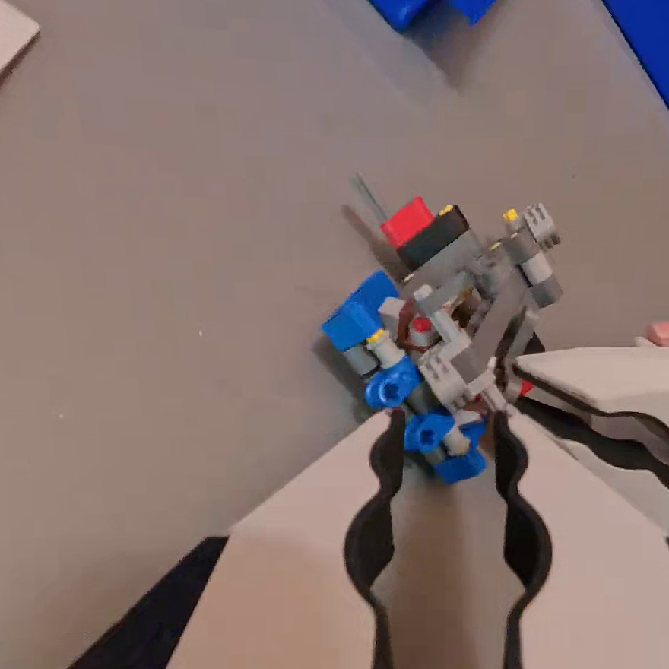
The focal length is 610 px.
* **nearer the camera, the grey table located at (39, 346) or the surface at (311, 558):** The surface at (311, 558).
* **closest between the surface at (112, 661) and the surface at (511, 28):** The surface at (112, 661).
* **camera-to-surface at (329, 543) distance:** 9.1 cm.
